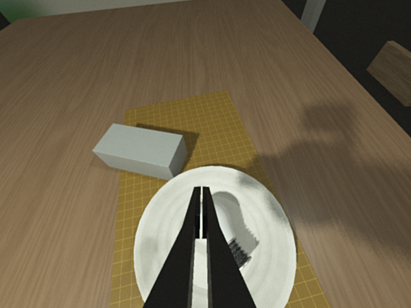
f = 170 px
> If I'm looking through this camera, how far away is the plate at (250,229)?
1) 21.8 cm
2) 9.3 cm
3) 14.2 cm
1
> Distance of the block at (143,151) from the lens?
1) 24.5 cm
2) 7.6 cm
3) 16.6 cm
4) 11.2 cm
1
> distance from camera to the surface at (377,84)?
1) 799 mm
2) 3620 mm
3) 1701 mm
3
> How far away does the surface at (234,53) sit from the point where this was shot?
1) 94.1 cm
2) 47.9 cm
2
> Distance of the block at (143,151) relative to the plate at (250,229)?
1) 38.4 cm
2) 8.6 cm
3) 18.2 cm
3
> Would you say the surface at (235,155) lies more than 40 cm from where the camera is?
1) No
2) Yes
1
